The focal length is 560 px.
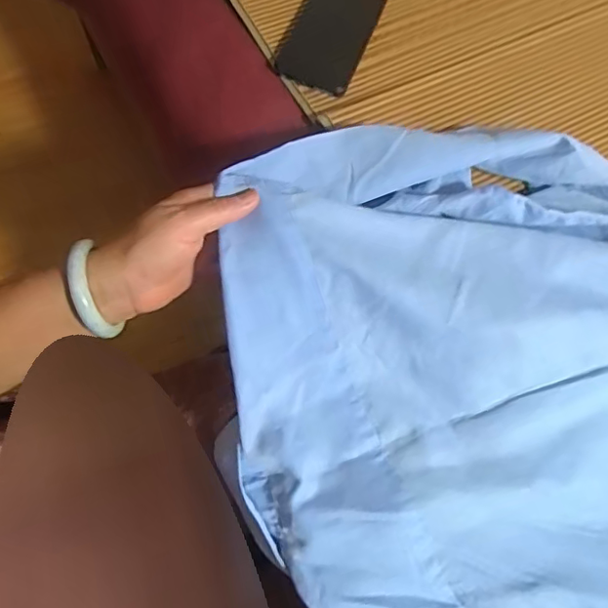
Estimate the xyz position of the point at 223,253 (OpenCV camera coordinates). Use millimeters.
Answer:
(-60, -38, 417)

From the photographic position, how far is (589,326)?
1.461 ft

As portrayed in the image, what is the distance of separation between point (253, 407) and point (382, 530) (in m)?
0.12

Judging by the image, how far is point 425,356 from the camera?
442mm

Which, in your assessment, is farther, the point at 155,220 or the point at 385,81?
the point at 385,81

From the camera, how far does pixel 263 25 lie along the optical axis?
1.985ft

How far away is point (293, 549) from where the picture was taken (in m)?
0.40

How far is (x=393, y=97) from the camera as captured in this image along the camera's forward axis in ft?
1.94

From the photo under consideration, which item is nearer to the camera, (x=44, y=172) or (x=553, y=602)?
(x=553, y=602)

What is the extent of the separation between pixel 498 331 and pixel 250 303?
0.621ft

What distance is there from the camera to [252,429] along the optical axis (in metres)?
0.41

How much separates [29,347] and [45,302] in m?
0.04

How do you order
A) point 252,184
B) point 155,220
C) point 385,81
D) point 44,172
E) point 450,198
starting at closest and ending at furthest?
point 155,220, point 252,184, point 450,198, point 385,81, point 44,172

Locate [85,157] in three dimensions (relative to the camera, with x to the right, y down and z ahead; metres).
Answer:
(-0.405, -0.272, 1.025)

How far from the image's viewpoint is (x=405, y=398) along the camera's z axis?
1.442 feet

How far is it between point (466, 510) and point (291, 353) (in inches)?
6.49

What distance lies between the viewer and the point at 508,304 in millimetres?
440

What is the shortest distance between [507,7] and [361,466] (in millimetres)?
540

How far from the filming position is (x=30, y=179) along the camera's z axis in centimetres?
103.4

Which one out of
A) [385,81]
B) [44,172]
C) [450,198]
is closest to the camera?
[450,198]

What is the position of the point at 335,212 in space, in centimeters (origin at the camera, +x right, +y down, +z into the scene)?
(2.4, -7.1, 42.7)

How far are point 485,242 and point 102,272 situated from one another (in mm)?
304

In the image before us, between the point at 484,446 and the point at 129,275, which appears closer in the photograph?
the point at 129,275
